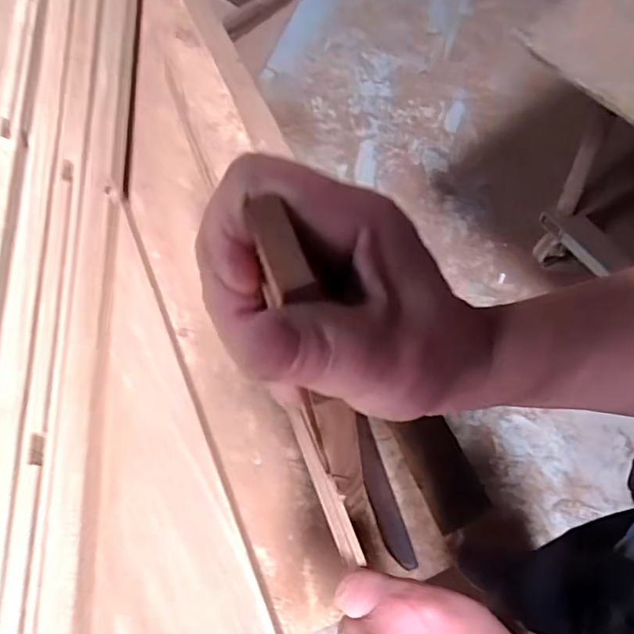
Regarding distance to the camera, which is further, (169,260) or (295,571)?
(169,260)

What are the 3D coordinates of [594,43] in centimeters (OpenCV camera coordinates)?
(46.9, -43.8, 92.9)

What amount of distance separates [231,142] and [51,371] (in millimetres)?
429

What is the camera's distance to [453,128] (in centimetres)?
180.8

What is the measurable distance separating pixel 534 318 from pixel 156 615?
45.1 centimetres

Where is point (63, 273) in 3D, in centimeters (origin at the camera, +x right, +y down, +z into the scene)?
(-26.9, -3.5, 67.6)

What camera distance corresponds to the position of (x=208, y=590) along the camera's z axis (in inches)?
19.74

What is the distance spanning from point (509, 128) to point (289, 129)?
68.7cm

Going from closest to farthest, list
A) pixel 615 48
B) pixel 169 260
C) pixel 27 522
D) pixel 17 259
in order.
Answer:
1. pixel 27 522
2. pixel 17 259
3. pixel 169 260
4. pixel 615 48

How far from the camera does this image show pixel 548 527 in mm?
1171

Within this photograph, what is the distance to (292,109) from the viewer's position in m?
1.884

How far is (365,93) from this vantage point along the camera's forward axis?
6.320 feet

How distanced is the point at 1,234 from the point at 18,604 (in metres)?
0.401

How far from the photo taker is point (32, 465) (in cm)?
55.4

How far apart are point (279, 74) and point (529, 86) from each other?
2.640 feet

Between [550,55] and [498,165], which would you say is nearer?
[550,55]

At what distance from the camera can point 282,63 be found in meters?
2.003

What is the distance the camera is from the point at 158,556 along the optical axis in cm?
52.5

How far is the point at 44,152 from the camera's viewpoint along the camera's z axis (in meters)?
0.763

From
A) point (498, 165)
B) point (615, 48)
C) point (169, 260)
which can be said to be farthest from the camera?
point (498, 165)

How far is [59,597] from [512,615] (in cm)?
89.1

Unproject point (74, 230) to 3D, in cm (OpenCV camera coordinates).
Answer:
(-26.4, -8.5, 70.3)

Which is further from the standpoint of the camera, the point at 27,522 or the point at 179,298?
the point at 179,298
